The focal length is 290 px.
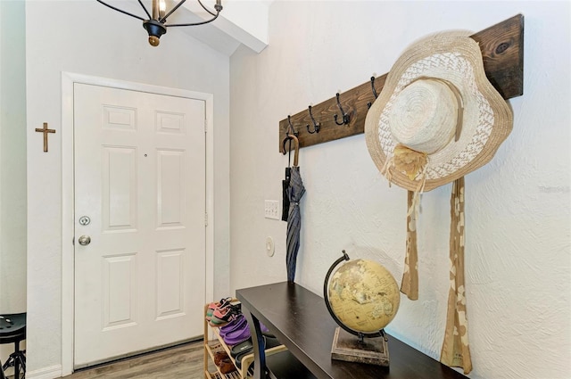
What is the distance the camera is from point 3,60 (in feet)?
6.36

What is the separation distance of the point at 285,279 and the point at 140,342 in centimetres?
133

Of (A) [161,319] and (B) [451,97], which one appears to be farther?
(A) [161,319]

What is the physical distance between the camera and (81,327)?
198cm

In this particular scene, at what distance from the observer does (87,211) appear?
6.57 feet

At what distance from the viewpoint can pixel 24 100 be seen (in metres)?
1.98

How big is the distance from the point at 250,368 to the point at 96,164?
168 cm

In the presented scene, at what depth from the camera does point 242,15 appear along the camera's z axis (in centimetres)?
172

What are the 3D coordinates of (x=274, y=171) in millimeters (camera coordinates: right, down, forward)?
(-66, -105, 1729)

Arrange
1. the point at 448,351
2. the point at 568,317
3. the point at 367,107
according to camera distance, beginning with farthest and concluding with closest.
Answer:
the point at 367,107, the point at 448,351, the point at 568,317

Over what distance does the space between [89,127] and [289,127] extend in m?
1.44

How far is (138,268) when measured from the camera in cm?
215

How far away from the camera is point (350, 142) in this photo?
113cm

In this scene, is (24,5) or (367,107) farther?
(24,5)

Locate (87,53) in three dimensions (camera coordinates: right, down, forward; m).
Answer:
(-1.35, -0.93, 2.00)

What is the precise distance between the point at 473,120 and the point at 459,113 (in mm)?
33

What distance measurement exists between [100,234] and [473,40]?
7.48 feet

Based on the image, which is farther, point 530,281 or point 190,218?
point 190,218

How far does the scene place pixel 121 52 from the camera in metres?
2.09

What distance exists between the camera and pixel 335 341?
2.51 ft

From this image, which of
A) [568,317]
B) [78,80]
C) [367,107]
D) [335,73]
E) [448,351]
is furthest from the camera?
[78,80]

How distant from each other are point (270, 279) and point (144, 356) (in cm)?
122

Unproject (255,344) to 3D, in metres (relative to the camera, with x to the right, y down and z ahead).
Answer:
(-0.11, 0.57, 1.08)
